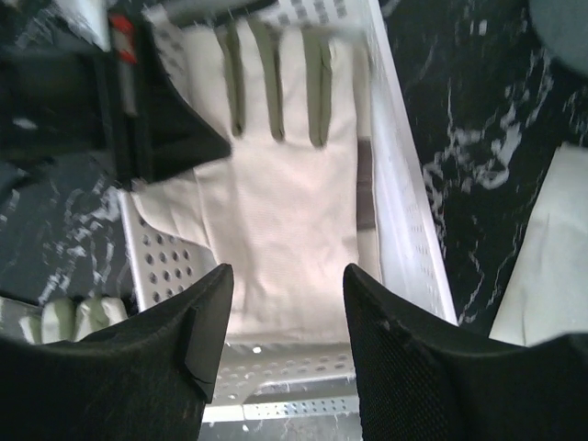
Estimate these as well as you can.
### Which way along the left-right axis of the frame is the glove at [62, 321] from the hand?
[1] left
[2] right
[1]

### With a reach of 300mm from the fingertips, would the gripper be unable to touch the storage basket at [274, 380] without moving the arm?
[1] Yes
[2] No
[2]

